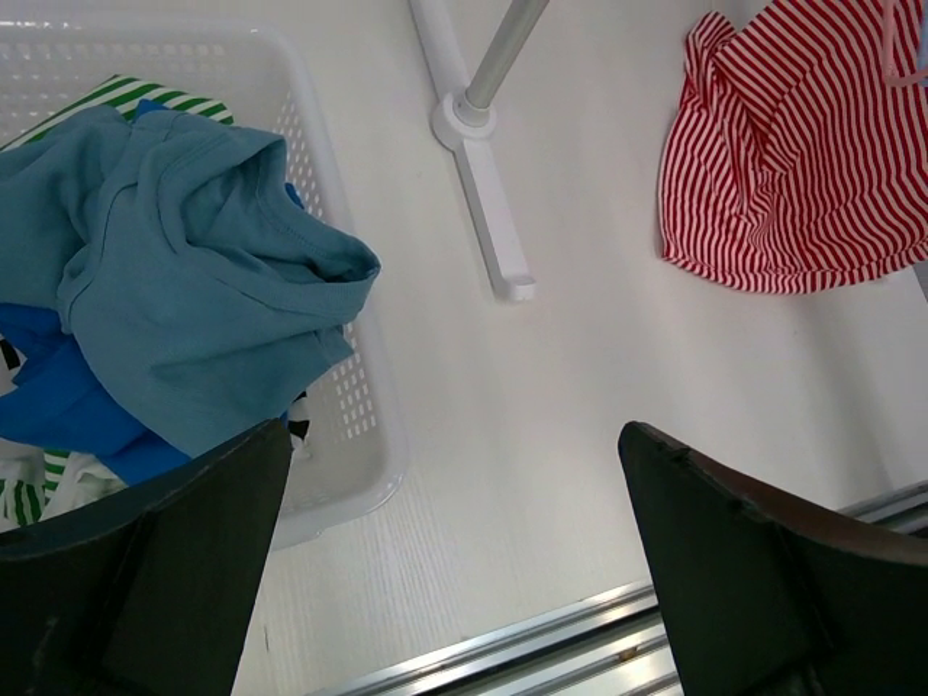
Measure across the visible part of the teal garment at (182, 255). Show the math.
Real span: about 20.1 cm
Edge pixels: (46, 137), (320, 375)
Apparent span = sqrt((320 - 46)^2 + (375 - 137)^2) = 363 px
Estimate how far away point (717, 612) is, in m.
0.094
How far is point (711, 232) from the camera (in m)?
0.608
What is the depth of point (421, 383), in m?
0.466
